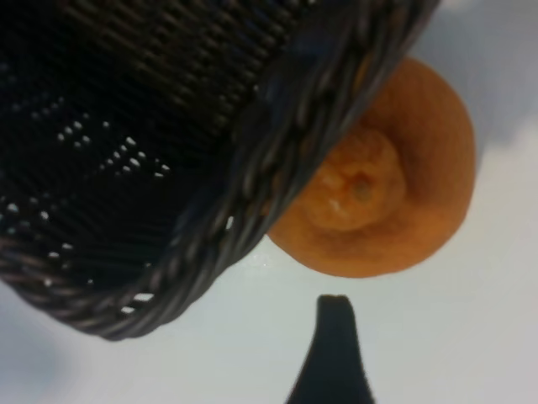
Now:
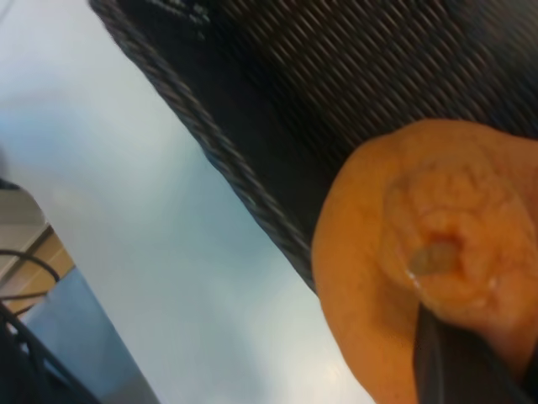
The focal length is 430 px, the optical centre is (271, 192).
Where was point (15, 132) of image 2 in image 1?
out of view
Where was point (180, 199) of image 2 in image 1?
out of view
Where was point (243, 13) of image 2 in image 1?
out of view
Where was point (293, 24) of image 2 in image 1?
out of view
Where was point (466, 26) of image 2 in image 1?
out of view
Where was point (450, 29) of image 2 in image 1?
out of view
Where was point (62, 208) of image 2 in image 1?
out of view
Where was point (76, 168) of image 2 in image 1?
out of view
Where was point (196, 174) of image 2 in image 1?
out of view
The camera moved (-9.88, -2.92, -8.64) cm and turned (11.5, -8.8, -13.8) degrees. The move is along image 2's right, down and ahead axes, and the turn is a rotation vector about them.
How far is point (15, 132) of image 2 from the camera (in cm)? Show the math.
Match in image 1: out of view, so can't triangulate
Depth ≈ 42.8 cm
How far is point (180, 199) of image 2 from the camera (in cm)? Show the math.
Match in image 1: out of view, so can't triangulate
Depth ≈ 37.1 cm
